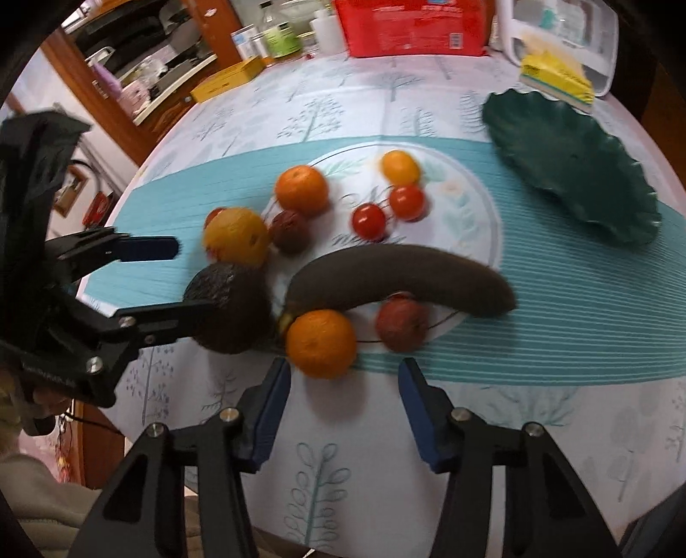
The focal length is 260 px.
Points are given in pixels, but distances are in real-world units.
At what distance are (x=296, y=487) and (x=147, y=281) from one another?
10.24 inches

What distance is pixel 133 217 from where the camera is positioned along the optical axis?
0.312 meters

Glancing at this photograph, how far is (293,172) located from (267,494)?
23.8 cm

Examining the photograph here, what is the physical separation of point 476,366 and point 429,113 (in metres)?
0.271

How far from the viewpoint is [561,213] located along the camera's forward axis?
159mm

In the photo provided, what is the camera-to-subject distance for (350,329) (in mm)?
144

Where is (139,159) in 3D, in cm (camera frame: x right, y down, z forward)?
(-103.6, -68.8, 88.3)

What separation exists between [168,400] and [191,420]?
0.035 m

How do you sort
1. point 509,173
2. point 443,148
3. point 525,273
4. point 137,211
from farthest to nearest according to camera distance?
point 137,211
point 443,148
point 509,173
point 525,273

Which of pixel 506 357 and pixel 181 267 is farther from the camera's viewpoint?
pixel 181 267

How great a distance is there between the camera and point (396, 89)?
27.5cm

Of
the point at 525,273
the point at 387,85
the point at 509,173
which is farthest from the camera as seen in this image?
the point at 387,85

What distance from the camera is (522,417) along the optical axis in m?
0.119

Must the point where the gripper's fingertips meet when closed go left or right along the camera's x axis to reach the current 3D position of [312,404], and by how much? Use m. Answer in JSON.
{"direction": "left", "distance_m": 0.021}

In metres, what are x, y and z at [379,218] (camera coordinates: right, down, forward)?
(0.024, -0.052, 0.170)

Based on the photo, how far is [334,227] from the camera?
20.0 centimetres

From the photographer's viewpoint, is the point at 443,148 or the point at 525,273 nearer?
the point at 525,273

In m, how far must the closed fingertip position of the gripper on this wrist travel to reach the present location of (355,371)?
0.029

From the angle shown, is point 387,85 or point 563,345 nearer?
point 563,345

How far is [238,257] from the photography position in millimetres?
169

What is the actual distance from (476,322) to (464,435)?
10.5cm

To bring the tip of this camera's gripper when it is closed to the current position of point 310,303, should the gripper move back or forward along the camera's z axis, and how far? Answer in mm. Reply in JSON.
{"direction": "forward", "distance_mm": 24}

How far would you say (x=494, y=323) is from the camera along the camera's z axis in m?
0.146

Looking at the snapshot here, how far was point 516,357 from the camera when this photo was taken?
13.4cm

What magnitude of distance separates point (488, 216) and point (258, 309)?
17.7 centimetres

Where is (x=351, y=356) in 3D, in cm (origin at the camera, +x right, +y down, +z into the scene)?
(0.4, 3.3, 14.0)

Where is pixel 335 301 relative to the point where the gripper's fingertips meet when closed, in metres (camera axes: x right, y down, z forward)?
(-0.006, -0.033, 0.022)
